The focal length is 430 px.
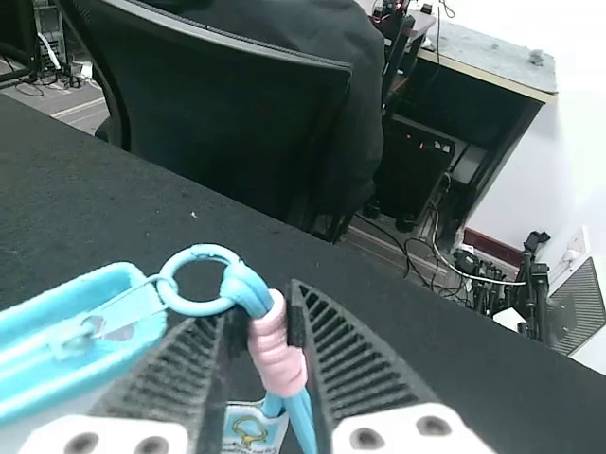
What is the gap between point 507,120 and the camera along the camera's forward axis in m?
1.292

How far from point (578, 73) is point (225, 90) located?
110.1 cm

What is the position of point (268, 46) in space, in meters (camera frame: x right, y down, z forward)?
(-0.037, -0.223, 0.545)

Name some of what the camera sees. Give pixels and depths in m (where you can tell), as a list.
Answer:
- black office chair [238, 113]: 0.600 m
- pink bead [273, 355]: 0.133 m
- blue ring [166, 273]
- pouch [57, 341]

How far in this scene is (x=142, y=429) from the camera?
0.242ft

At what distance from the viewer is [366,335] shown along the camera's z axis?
0.104m

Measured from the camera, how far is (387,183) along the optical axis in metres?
1.425

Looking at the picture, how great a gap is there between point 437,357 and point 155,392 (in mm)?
340

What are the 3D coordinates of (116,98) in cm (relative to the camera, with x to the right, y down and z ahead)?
(-27.2, -18.7, 65.0)

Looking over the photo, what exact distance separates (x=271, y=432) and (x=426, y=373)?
0.786 feet

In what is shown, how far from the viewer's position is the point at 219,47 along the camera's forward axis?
529 mm

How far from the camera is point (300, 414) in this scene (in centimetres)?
14.6

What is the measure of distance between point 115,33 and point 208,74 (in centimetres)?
12.6

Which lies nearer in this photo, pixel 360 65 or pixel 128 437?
pixel 128 437

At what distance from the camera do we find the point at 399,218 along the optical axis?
1.490 m

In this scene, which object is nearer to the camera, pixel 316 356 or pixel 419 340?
pixel 316 356

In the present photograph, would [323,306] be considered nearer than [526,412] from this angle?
Yes

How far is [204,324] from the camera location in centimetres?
10.7
